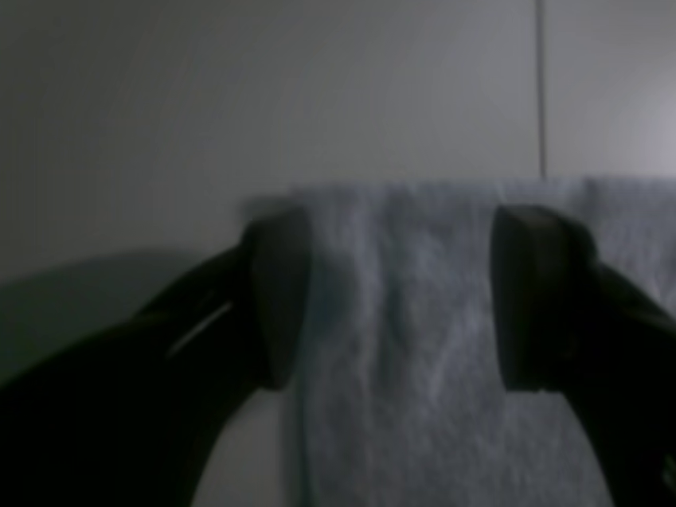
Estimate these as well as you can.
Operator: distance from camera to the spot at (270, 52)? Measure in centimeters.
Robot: 14.3 centimeters
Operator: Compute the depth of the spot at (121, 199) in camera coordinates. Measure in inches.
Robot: 5.6 inches
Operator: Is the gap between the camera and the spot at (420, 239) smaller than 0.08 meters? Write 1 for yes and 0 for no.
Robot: 0
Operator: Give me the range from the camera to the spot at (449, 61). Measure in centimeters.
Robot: 14.3 centimeters
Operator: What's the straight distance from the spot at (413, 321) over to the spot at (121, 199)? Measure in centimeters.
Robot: 9.7 centimeters
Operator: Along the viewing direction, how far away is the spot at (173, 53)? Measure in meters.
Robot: 0.143 meters
